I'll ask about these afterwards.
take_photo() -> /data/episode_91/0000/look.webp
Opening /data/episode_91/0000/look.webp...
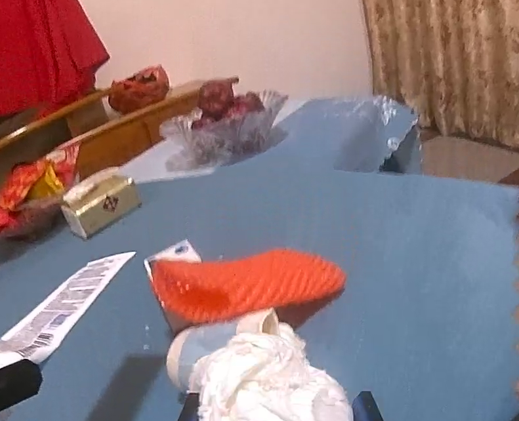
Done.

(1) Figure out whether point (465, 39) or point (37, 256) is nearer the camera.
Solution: point (37, 256)
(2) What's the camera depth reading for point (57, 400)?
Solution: 30.3 centimeters
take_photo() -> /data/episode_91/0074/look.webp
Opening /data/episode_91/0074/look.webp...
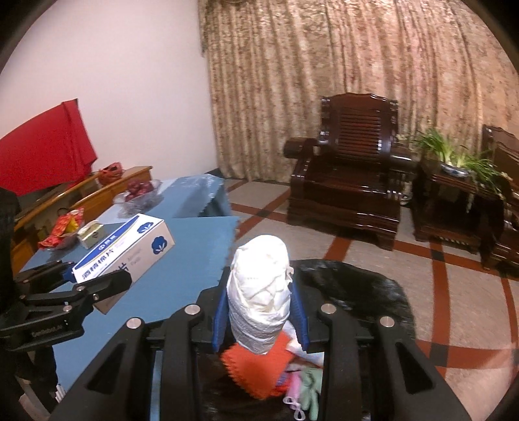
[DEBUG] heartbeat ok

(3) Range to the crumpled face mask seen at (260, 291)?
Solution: 9.2 centimeters
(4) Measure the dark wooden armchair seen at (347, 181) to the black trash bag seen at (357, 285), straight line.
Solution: 105.7 centimeters
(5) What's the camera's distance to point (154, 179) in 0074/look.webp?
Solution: 89.3 centimeters
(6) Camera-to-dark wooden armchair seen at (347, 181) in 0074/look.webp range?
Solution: 121.2 centimeters
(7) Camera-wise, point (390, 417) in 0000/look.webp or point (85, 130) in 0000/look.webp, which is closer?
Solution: point (390, 417) in 0000/look.webp
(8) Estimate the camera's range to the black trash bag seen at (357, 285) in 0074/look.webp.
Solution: 31.1 centimeters
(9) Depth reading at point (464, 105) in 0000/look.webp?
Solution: 205.6 centimeters
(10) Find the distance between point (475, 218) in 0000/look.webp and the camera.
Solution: 39.5 centimeters
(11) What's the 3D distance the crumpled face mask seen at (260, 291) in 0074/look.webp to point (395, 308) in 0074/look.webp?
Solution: 26.5 centimeters
